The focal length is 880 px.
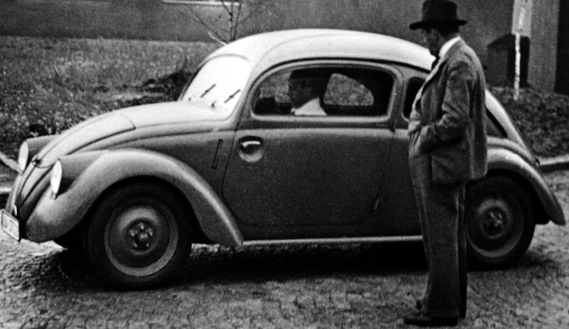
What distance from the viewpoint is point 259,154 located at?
5.78 meters

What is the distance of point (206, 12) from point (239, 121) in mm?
10312

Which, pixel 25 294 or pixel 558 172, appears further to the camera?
pixel 558 172

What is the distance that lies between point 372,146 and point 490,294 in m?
1.24

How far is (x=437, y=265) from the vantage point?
491 centimetres

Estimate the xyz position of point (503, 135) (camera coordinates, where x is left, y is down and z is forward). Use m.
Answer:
(-1.58, -0.21, 6.36)

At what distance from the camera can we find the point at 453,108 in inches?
184

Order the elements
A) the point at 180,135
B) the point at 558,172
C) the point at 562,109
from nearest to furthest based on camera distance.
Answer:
the point at 180,135
the point at 558,172
the point at 562,109

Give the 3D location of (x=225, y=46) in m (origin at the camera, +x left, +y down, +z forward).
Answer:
(0.45, -0.90, 6.74)

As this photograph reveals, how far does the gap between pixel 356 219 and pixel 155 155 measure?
1444mm

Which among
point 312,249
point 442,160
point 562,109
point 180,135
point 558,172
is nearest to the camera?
point 442,160

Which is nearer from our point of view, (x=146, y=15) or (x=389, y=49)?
(x=389, y=49)

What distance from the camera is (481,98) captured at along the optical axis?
4844mm

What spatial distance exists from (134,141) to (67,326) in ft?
4.25

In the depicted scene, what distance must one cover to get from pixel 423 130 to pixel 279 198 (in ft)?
4.48

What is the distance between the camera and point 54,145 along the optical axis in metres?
5.88

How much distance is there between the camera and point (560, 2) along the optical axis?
1410cm

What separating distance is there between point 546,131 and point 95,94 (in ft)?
21.0

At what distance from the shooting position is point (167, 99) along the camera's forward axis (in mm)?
12378

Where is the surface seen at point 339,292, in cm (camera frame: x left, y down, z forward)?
(-36, 83, 571)

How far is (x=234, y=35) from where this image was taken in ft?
44.8

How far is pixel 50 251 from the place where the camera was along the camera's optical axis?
21.9 feet

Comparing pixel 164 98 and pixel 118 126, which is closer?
pixel 118 126
